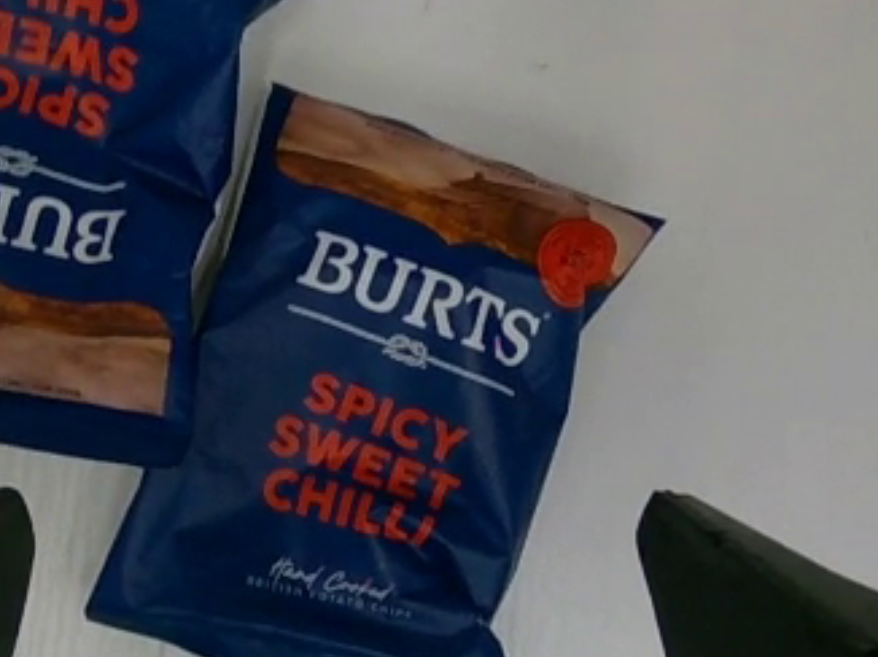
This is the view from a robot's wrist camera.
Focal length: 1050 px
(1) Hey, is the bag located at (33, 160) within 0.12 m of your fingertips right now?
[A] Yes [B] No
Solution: [B]
